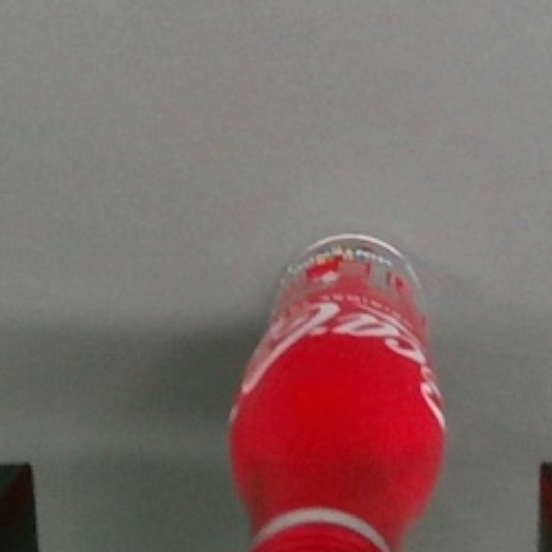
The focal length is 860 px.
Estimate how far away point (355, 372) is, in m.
0.176
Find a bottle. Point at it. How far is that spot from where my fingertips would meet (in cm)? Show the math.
Where the fingertips would meet: at (276, 480), depth ≈ 15.5 cm
Bottle: at (337, 417), depth ≈ 16.8 cm
Forward = object depth − fingertip depth = 16.8 − 15.5 = 1.3 cm
Right of the fingertips ≈ 1.1 cm
Down from the fingertips ≈ -0.8 cm
Distance = √(forward² + right² + down²) = √(1.3² + 1.1² + (-0.8)²) = 1.9 cm
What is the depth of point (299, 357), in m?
0.183
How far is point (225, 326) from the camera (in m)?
0.314
